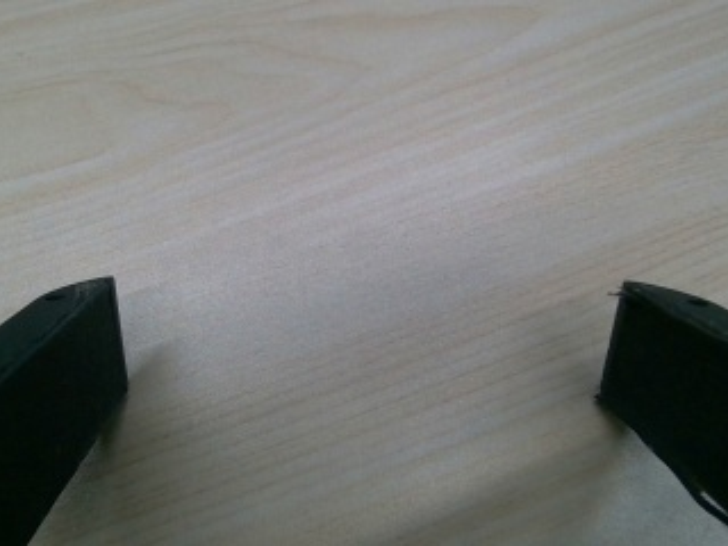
From where this photo was taken, how far away is pixel (169, 169)? Report lengths in centimeters. Reply in plain English.
Answer: The distance from the camera to pixel (169, 169) is 11.8 cm.
What distance separates pixel (96, 128) from the camera? Report lengths in centimeters. Reply in plain English.
Answer: The distance from the camera to pixel (96, 128) comes out to 12.2 cm.
Guess how far pixel (720, 376) is from the lens. Report lengths in centimeters. Reply in plain English.
Answer: From the lens, pixel (720, 376) is about 6.6 cm away.
is pixel (26, 292) further away than 20 cm from cam
Reply YES or NO.
Answer: NO
Need to know the nearer one: pixel (30, 285) or pixel (503, 144). Reply in plain English.
Answer: Looking at pixel (30, 285) and pixel (503, 144), the camera sits closer to pixel (30, 285).
Looking at this photo, what's the depth of pixel (387, 481)? Report lengths in centimeters. Reply in plain English.
Answer: Along the camera's viewing axis, pixel (387, 481) is 9.1 cm out.
distance pixel (30, 285) and pixel (720, 376)
Report lengths in centimeters. Reply in plain English.
Answer: Pixel (30, 285) and pixel (720, 376) are 12.4 cm apart.
